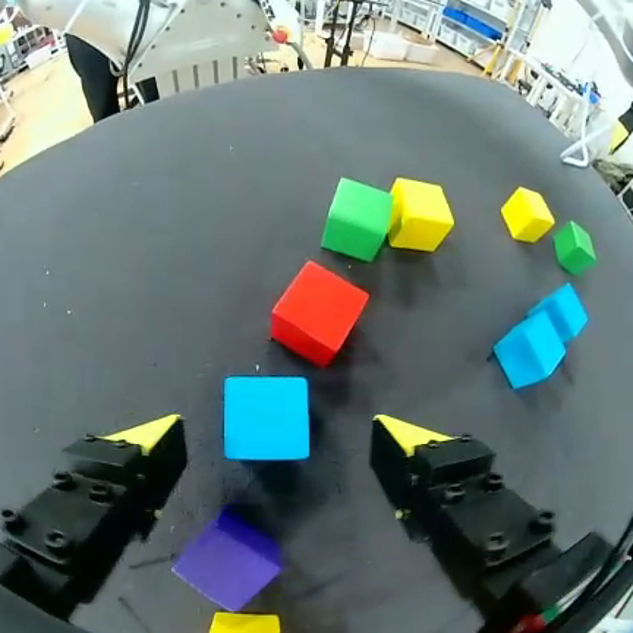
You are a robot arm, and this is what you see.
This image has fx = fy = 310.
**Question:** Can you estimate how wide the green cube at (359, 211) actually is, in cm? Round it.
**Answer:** 3

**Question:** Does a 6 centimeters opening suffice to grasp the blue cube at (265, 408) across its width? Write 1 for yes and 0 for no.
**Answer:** 1

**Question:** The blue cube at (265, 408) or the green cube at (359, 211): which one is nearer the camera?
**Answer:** blue cube

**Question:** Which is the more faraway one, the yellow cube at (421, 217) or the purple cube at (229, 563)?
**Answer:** yellow cube

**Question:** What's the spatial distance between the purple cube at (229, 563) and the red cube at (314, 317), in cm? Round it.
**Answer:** 10

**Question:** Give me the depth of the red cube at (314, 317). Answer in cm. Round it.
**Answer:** 12

